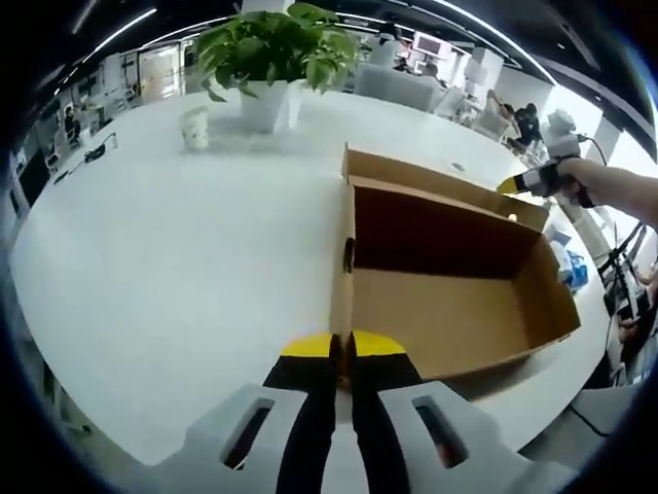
> So how far away from us is the white bench seen at (175, 267) in this picture? Answer in centimetres.
Close to 20.0 cm.
> i need the depth for the spot at pixel (430, 354)
Answer in centimetres.
Its depth is about 17.2 cm.
> How far does the small white cup seen at (194, 129) lie from the point of view of this shot? Answer in centimetres.
I'd say 32.7 cm.
> Compare the depth of the spot at pixel (488, 397) and the spot at pixel (376, 169); which is closer to the camera?
The spot at pixel (488, 397).
> The white bench seen at (175, 267) to the small white cup seen at (194, 129), how far? Answer in centimetres.
Best guess: 30.1 cm.
> Is the spot at pixel (417, 132) nearer to the point the photo was taken from than the spot at pixel (440, 167)? Reply YES or NO.
NO.
> What's the depth to the spot at pixel (507, 199)? Answer in centimetres.
It's roughly 30.0 cm from the lens.
